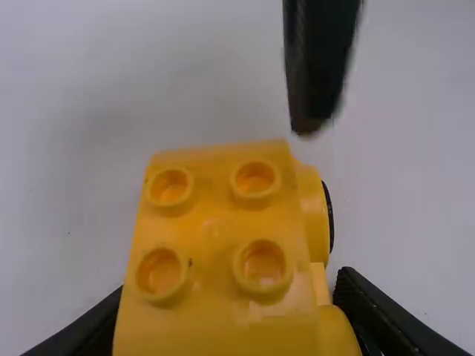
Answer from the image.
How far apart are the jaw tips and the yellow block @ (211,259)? ~4.9 centimetres
